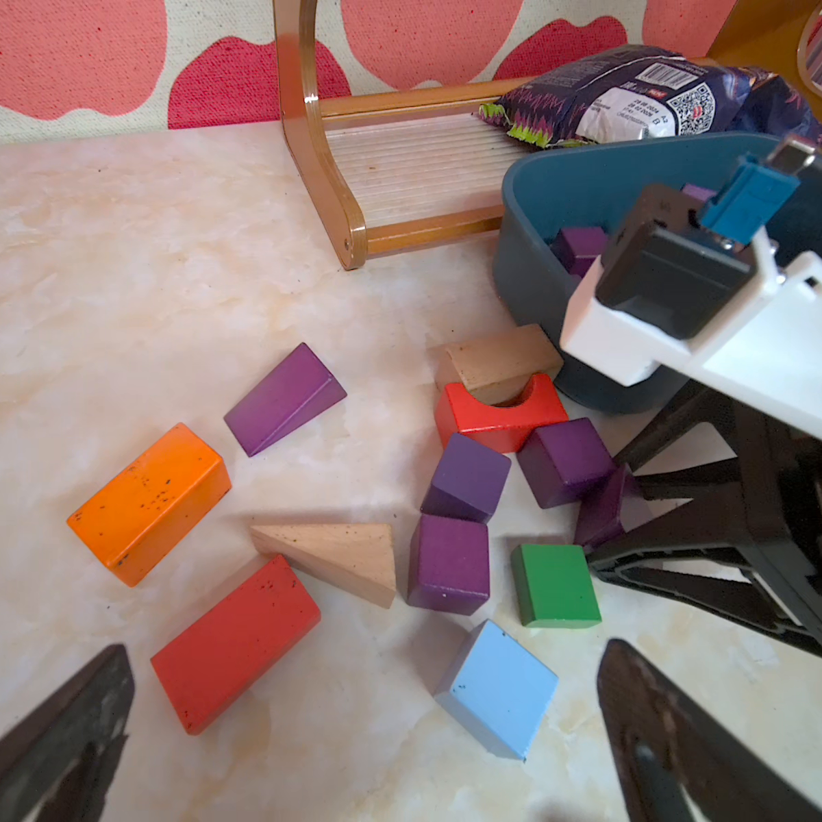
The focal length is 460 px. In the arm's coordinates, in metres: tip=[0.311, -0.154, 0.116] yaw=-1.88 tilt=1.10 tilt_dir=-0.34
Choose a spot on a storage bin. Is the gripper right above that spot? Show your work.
Storage bin: at (521, 285)
Where the gripper would land: (343, 707)
Offset right in the picture ≈ 0.101 m
Offset up in the picture ≈ 0.196 m
Picture right, in the arm's axes = (cos(yaw), sin(yaw)) = (cos(-1.88), sin(-1.88)) = (-0.304, -0.953)
Picture up, in the arm's axes = (-sin(yaw), cos(yaw)) = (0.953, -0.304)
Move = offset right × picture right + offset up × picture up = 0.101 × (-0.304, -0.953) + 0.196 × (0.953, -0.304) = (0.156, -0.156) m
Goal = tip + move = (0.311, -0.154) + (0.156, -0.156) = (0.467, -0.310) m
Length of the move = √(0.156² + (-0.156)²) = 0.221 m
Lined up (within 0.02 m)? 0.221 ≥ 0.02, so no
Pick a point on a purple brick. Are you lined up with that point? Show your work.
Purple brick: at (608, 505)
Where the gripper would land: (343, 707)
Offset right in the picture ≈ 0.115 m
Offset up in the picture ≈ 0.068 m
Picture right, in the arm's axes = (cos(yaw), sin(yaw)) = (cos(-1.88), sin(-1.88)) = (-0.304, -0.953)
Picture up, in the arm's axes = (-sin(yaw), cos(yaw)) = (0.953, -0.304)
Move = offset right × picture right + offset up × picture up = 0.115 × (-0.304, -0.953) + 0.068 × (0.953, -0.304) = (0.030, -0.130) m
Goal = tip + move = (0.311, -0.154) + (0.030, -0.130) = (0.341, -0.284) m
Length of the move = √(0.030² + (-0.130)²) = 0.133 m
Lined up (within 0.02 m)? 0.133 ≥ 0.02, so no
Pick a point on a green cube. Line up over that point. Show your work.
Green cube: at (557, 586)
Where the gripper would land: (343, 707)
Offset right in the picture ≈ 0.091 m
Offset up in the picture ≈ 0.041 m
Picture right, in the arm's axes = (cos(yaw), sin(yaw)) = (cos(-1.88), sin(-1.88)) = (-0.304, -0.953)
Picture up, in the arm's axes = (-sin(yaw), cos(yaw)) = (0.953, -0.304)
Move = offset right × picture right + offset up × picture up = 0.091 × (-0.304, -0.953) + 0.041 × (0.953, -0.304) = (0.011, -0.099) m
Goal = tip + move = (0.311, -0.154) + (0.011, -0.099) = (0.322, -0.253) m
Length of the move = √(0.011² + (-0.099)²) = 0.100 m
Lined up before the move (within 0.02 m)? 0.100 ≥ 0.02, so no
